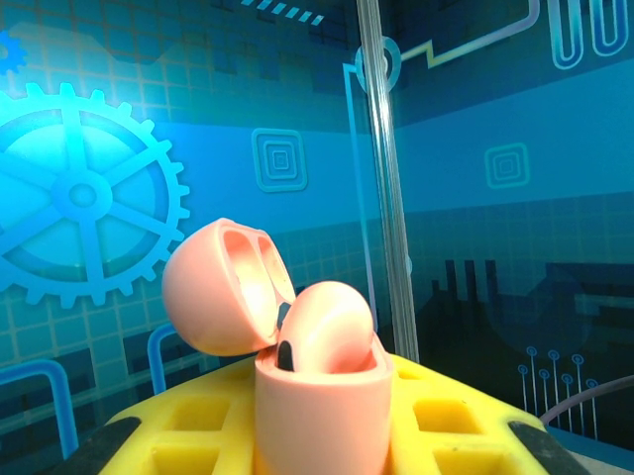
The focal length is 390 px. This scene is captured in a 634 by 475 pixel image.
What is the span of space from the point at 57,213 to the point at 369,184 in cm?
59.5

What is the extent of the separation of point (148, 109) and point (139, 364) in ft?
1.207

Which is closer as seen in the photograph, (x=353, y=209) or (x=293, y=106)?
(x=293, y=106)

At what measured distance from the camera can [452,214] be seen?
2.588ft

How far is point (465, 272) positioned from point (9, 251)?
747 millimetres

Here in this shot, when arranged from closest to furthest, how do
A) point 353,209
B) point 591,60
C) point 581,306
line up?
point 591,60
point 581,306
point 353,209

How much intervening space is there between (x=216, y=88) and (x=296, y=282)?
36.6 centimetres

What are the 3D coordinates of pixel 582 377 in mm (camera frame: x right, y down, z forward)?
(450, 238, 645)

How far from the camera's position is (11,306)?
1.474 ft

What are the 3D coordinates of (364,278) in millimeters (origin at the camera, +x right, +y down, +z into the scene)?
(103, 91, 844)

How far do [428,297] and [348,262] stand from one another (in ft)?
0.666

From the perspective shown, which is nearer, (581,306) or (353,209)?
(581,306)

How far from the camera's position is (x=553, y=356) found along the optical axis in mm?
677

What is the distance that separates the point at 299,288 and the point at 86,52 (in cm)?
49.2

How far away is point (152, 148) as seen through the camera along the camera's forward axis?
0.565 meters

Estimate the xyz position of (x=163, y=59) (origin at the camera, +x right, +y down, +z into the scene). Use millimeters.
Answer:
(-232, -269, 580)

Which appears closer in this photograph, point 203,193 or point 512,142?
point 203,193

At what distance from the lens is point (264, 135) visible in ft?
2.274

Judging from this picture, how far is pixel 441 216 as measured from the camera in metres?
0.808

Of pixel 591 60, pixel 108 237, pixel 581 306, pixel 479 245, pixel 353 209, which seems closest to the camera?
pixel 108 237

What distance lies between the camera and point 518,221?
693 mm

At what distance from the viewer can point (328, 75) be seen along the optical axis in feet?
2.624

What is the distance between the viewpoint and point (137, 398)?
0.534 m
